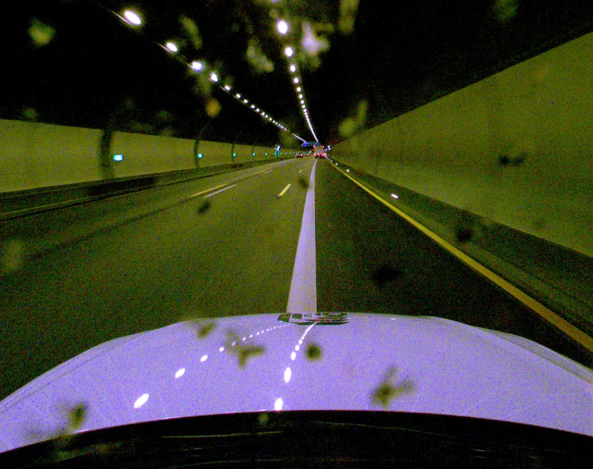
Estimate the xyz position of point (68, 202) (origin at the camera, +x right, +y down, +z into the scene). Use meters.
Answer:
(-6.83, -0.98, 13.04)

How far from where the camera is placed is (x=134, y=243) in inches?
297

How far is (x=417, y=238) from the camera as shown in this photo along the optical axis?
25.0 ft

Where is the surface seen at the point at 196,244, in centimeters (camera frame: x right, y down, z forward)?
(-167, 13, 737)

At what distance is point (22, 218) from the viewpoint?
1058cm

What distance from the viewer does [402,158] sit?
18530 millimetres

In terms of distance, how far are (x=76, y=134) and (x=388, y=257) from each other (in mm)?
21734

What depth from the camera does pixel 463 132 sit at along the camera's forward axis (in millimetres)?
10762

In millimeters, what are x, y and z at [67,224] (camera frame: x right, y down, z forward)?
(-5054, -256, 9711)

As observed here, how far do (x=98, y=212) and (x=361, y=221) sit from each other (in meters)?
6.89

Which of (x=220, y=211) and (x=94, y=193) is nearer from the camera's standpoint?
(x=220, y=211)

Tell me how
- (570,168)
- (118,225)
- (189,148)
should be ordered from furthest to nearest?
1. (189,148)
2. (118,225)
3. (570,168)

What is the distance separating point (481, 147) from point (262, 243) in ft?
19.1

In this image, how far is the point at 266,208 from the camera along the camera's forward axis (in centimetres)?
1179

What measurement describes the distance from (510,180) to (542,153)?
3.84ft

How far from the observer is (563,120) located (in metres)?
6.38

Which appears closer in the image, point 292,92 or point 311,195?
point 311,195

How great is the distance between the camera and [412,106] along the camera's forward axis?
49.9ft

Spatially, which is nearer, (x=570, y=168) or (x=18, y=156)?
(x=570, y=168)

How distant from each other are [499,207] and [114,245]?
720 cm

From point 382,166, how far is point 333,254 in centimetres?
1803

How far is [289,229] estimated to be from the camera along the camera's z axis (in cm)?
859

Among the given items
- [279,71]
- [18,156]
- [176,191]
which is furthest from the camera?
[279,71]
